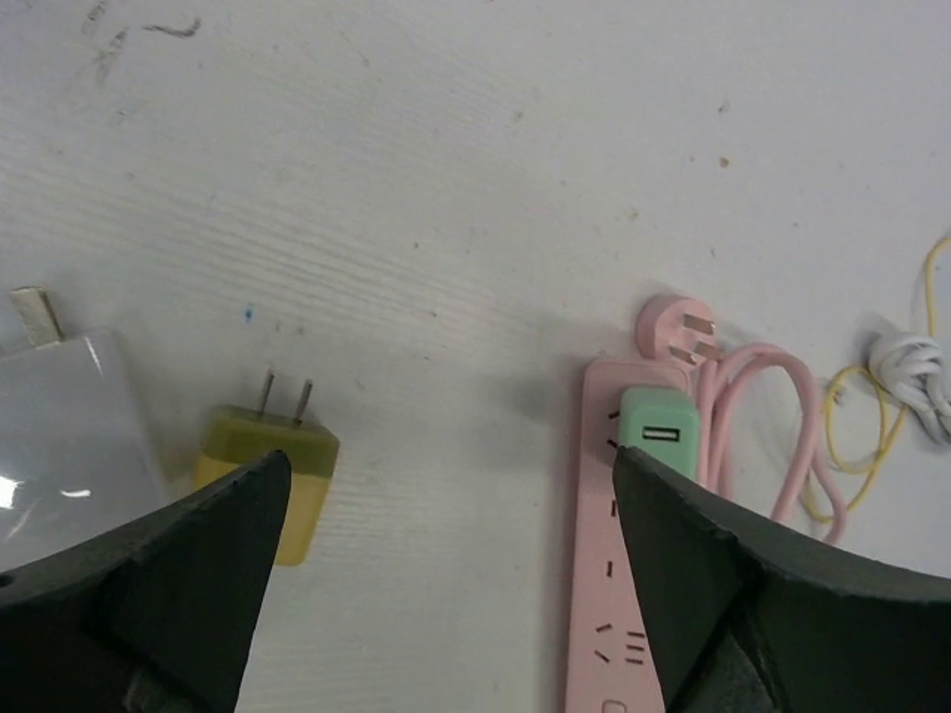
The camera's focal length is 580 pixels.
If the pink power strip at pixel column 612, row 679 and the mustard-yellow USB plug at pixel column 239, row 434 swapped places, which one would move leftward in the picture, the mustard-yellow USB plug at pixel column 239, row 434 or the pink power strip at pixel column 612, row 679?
the pink power strip

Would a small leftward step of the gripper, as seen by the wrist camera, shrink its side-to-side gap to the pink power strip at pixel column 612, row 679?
no

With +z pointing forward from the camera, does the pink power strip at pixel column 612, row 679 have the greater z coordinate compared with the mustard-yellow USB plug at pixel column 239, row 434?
yes

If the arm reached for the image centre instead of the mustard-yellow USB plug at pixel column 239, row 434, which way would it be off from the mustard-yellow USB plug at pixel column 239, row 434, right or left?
right

